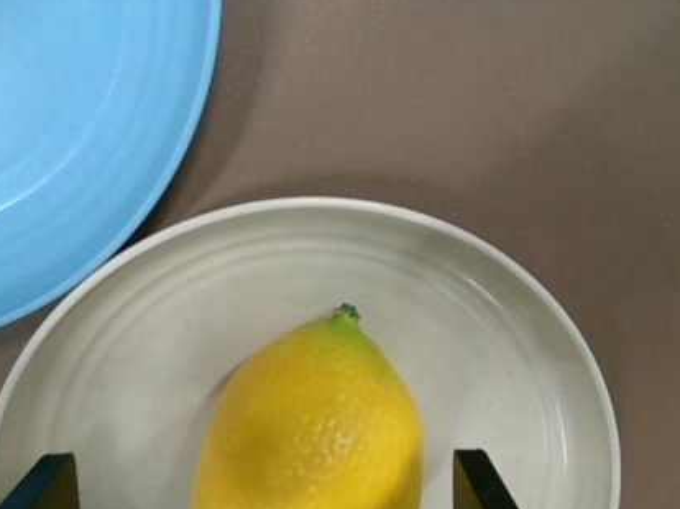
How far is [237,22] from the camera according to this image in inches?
7.27

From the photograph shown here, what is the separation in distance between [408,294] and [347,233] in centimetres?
2.6

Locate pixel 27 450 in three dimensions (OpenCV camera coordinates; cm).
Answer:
(-9.1, 5.7, 18.2)

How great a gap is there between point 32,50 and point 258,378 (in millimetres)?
110

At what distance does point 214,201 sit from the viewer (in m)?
0.19

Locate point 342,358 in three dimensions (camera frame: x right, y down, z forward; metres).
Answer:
(0.001, 0.028, 0.171)

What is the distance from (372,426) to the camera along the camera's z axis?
0.16m

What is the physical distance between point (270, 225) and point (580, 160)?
10.4cm

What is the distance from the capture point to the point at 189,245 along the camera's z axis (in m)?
0.18

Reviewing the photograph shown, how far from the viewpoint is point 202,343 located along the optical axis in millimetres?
192

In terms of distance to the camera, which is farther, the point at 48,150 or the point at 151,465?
the point at 151,465

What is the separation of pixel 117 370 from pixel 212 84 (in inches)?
3.57

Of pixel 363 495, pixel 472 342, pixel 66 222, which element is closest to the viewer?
pixel 363 495

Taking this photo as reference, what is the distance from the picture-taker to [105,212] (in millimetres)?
173

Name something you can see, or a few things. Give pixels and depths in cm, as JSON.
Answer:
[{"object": "lemon", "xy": [309, 475], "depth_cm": 15.4}]

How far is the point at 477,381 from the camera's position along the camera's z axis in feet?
0.66

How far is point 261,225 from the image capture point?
181 mm

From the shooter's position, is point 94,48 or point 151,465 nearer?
point 94,48
